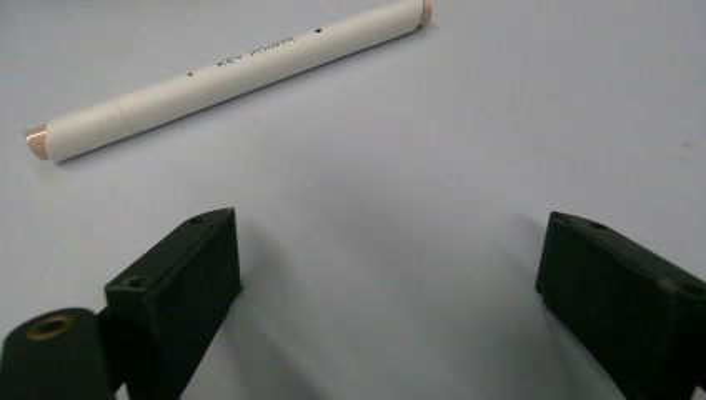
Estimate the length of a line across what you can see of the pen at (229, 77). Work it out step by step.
True size ≈ 1.2 cm
Endpoints: (223, 61), (236, 95)
Apparent size = √((236 − 223)² + (95 − 61)²) = 36 px
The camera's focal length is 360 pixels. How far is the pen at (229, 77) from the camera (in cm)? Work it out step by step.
Depth = focal length × true size / apparent size = 360 × 1.2 / 36 = 12.0 cm
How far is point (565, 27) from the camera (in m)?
0.153
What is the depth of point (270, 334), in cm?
9.5
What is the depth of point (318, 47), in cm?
13.2
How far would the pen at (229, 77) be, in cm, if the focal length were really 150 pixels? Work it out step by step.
Depth = focal length × true size / apparent size = 150 × 1.2 / 36 = 5.0 cm
